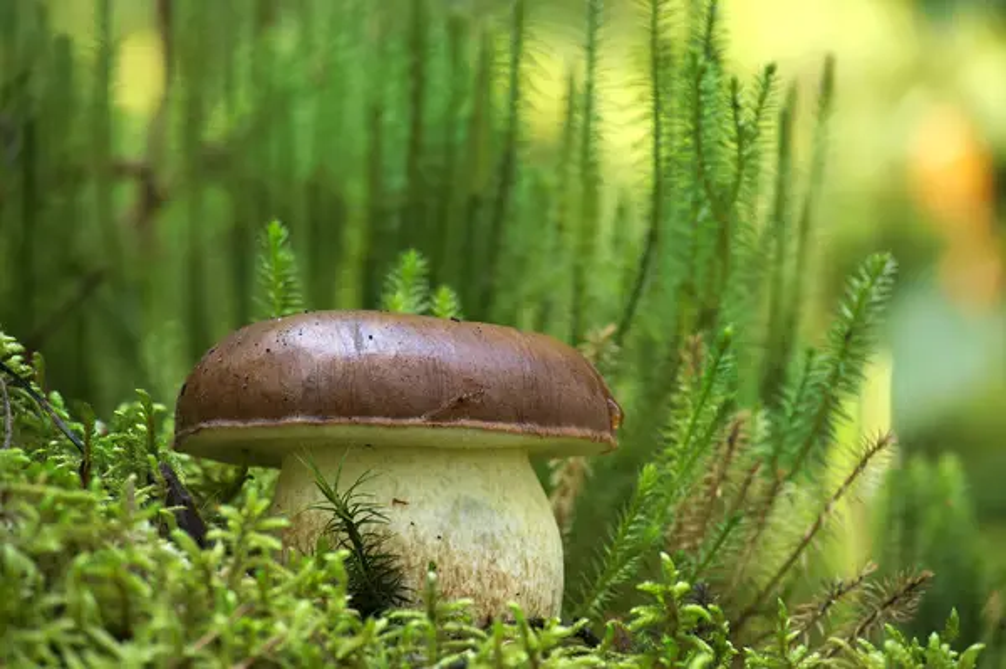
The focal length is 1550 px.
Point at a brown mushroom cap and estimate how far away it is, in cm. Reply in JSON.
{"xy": [389, 388], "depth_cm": 29.0}
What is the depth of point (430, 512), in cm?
30.9
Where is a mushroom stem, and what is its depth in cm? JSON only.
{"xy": [445, 520], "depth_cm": 31.0}
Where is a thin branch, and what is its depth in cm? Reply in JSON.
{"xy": [815, 527], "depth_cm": 35.1}
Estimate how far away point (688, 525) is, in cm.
35.6
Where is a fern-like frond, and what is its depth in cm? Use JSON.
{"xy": [277, 275], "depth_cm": 37.3}
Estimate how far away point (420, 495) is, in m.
0.310
